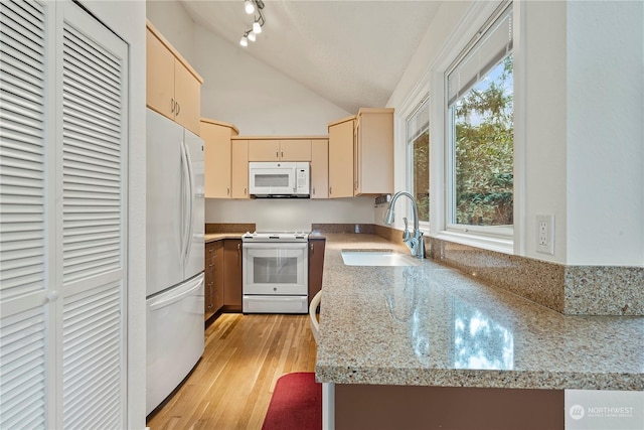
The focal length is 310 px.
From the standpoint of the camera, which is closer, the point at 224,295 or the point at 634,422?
the point at 634,422

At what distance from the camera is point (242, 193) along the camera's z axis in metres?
3.73

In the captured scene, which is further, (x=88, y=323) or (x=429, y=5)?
(x=429, y=5)

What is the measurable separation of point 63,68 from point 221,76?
3.40m

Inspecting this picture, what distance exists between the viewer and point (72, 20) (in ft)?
3.35

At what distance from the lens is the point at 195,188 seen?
207 cm

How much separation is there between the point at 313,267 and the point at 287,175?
3.68 feet

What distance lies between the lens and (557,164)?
2.65 feet

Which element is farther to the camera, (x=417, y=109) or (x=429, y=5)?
(x=417, y=109)

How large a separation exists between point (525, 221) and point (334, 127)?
2852mm

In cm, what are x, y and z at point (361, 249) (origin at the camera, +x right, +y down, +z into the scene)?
(29, 25, 222)

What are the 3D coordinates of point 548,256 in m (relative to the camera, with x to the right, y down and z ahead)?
(0.62, 0.11, 0.83)

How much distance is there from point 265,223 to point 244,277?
0.91m

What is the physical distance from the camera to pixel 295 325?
3068 mm

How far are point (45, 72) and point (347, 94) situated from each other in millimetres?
2828

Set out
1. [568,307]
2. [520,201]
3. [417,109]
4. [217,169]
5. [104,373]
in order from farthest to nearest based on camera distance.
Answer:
[217,169], [417,109], [104,373], [520,201], [568,307]

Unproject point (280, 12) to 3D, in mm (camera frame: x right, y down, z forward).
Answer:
(-351, -1699, 2580)

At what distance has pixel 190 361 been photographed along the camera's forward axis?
2.08m

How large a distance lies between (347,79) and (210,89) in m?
2.08

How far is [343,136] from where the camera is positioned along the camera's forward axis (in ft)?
11.2

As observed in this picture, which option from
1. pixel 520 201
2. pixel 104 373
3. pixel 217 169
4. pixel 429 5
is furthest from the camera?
pixel 217 169

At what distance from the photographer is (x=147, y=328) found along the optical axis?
5.27 ft

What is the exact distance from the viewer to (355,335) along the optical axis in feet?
2.05
